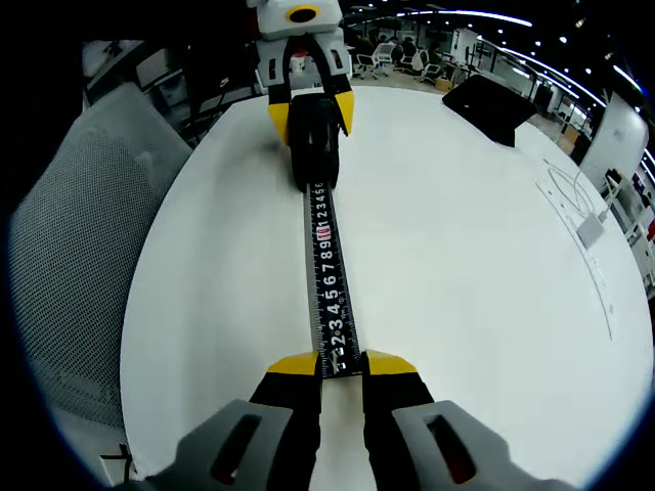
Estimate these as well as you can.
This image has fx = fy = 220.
Say the depth of the numbered blade seen at <325, 266>.
A. 0.07 m B. 0.15 m

B

What is the depth value of the point at <435, 394>?
A. 0.10 m B. 0.03 m C. 0.01 m D. 0.05 m

A

does the point at <416, 295> sit further than 0.2 m away from the lens
A. No B. Yes

A

For this photo, is the case seen at <314, 134> or the point at <392, 84> closer to the camera?
A. the case seen at <314, 134> B. the point at <392, 84>

A

Give me the range from the camera to the point at <375, 162>.
A. 0.09 m B. 0.23 m C. 0.14 m

B

How far do you reckon the case seen at <314, 134> is from the numbered blade seen at <325, 266>?
A. 0.07 m B. 0.18 m C. 0.12 m

C

How far back is the point at <280, 146> relative to the point at <501, 227>, as seen by the camera?
A. 0.04 m B. 0.02 m C. 0.08 m

C

Estimate how far from the lens the point at <309, 135> is.
A. 0.07 m B. 0.17 m C. 0.11 m D. 0.04 m

B

